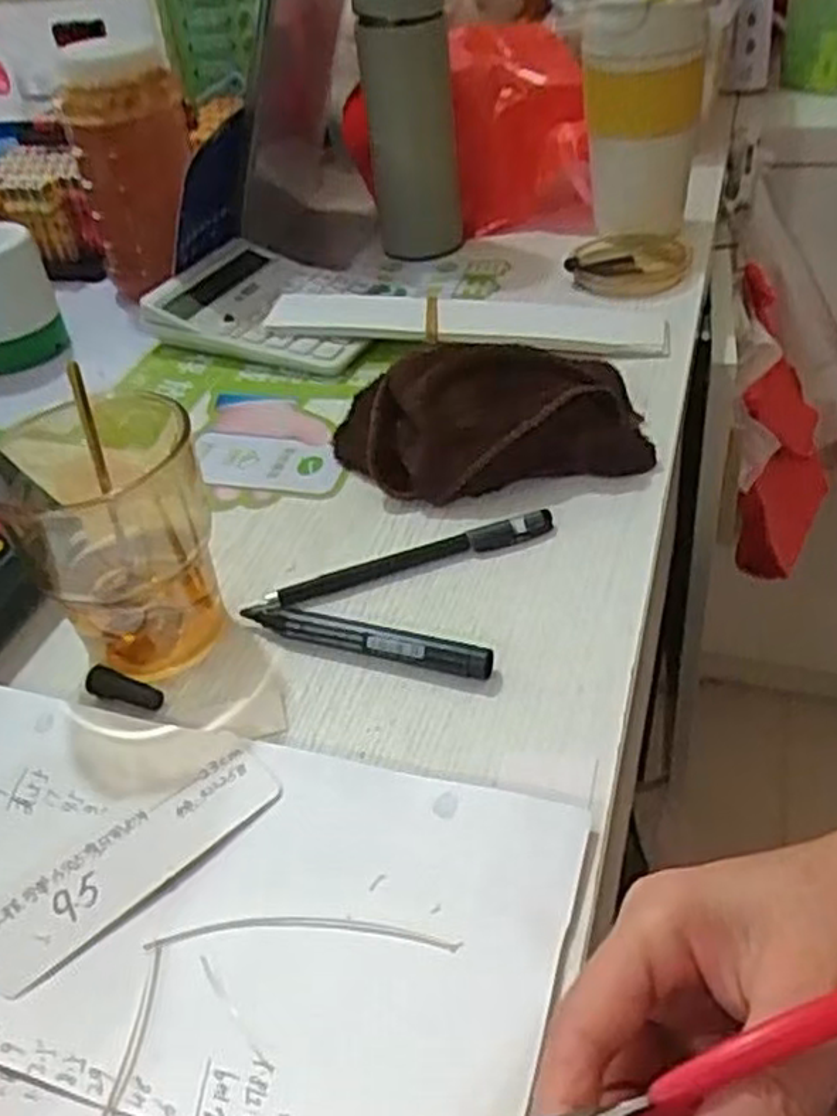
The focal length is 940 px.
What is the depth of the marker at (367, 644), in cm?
41.2
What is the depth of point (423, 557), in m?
0.453
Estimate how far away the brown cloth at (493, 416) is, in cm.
50.4
